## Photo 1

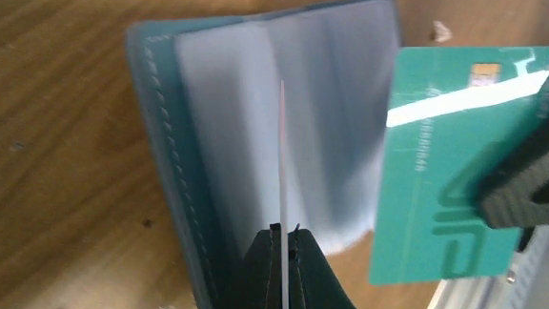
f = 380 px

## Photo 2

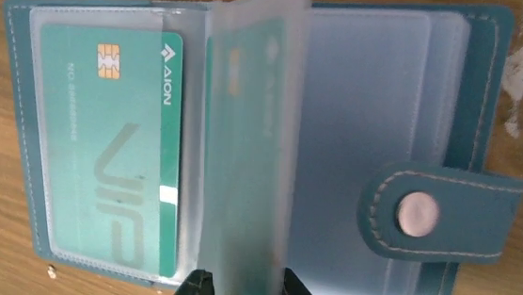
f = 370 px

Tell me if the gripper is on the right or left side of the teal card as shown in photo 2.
right
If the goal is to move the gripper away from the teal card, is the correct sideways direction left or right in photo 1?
left
